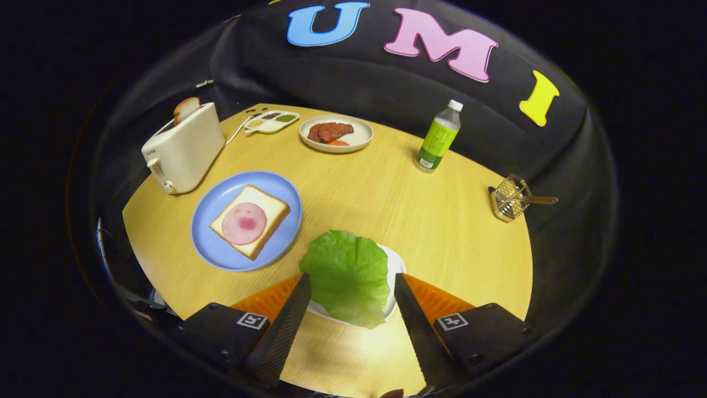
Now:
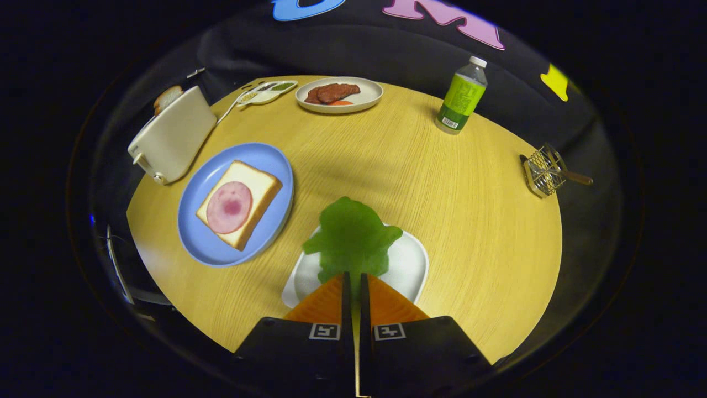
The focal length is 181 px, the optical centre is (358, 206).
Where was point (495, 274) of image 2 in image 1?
[463, 284]
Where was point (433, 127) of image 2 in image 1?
[412, 167]
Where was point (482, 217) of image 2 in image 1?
[449, 240]
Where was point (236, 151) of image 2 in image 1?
[249, 177]
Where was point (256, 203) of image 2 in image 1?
[269, 222]
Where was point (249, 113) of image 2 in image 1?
[256, 140]
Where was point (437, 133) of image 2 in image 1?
[415, 172]
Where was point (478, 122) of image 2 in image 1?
[450, 161]
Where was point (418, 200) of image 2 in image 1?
[397, 227]
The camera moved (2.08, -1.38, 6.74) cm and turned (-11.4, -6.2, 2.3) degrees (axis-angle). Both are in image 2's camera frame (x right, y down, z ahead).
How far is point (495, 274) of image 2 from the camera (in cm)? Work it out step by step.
Same point in image 1: (463, 284)
Lens distortion: too large to triangulate
Estimated depth ≈ 18.7 cm
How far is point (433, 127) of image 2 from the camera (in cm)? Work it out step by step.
Same point in image 1: (412, 167)
Lens distortion: too large to triangulate
Estimated depth ≈ 31.6 cm
